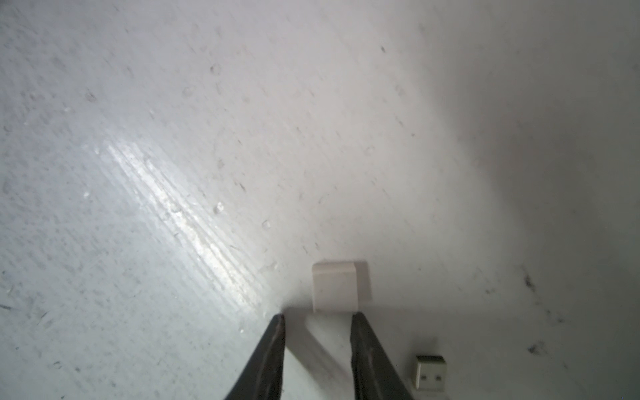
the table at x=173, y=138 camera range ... 85 millimetres
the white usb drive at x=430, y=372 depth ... 94 millimetres
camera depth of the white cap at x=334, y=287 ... 91 millimetres
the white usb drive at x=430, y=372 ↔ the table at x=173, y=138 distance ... 135 millimetres
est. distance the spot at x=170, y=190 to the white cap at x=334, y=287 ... 74 millimetres
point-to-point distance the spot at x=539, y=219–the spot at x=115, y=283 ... 174 millimetres
